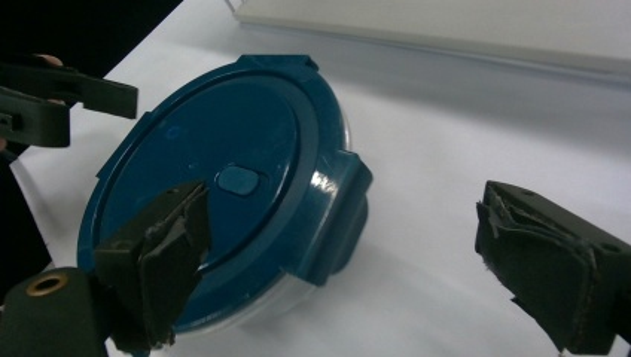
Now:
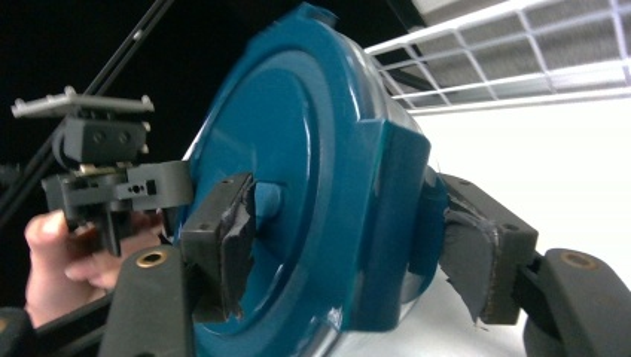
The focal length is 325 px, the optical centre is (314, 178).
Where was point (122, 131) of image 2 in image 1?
out of view
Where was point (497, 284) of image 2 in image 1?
on the gripper
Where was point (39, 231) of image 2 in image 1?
out of view
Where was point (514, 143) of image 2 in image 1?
out of view
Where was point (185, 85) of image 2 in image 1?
out of view
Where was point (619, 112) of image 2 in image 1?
out of view
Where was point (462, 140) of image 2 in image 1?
out of view
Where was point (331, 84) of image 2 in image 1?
moved
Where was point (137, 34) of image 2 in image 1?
out of view
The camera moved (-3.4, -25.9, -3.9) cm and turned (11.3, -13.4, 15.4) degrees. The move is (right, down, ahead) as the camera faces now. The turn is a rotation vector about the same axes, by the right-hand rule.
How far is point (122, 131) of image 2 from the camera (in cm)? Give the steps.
Match in image 1: out of view, so can't triangulate
Estimated depth ≈ 22.2 cm
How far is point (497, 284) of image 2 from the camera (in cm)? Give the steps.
Match in image 1: it moves with the camera, so can't triangulate
Estimated depth ≈ 6.9 cm
